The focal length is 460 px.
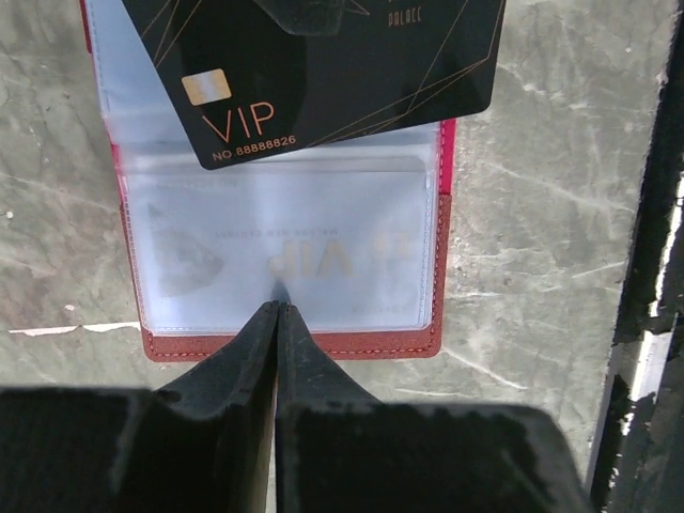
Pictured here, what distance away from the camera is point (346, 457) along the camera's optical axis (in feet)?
0.102

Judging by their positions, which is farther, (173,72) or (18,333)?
(18,333)

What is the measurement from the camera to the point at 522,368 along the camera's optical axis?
7.03 inches

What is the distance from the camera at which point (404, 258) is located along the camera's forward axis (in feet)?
0.494

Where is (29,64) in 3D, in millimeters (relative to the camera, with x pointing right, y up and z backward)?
(-91, 56, -125)

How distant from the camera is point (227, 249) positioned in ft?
0.470

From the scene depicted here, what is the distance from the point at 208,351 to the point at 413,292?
74mm

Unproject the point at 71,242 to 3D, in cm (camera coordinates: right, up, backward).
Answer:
(-9.0, 0.5, -14.5)

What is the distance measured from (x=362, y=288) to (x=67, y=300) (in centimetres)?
10.2

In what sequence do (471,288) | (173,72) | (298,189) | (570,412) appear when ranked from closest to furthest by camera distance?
(173,72)
(298,189)
(471,288)
(570,412)

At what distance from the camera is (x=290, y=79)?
11.4 cm

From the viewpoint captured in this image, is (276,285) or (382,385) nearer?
(276,285)

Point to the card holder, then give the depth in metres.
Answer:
(295, 289), 0.150 metres

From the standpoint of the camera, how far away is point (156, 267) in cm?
14.4

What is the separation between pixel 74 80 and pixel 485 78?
0.115 meters

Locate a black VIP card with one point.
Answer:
(316, 75)

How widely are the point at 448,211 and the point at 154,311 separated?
0.103 m

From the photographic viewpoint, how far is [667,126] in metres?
0.151

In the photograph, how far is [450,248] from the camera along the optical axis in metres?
0.158
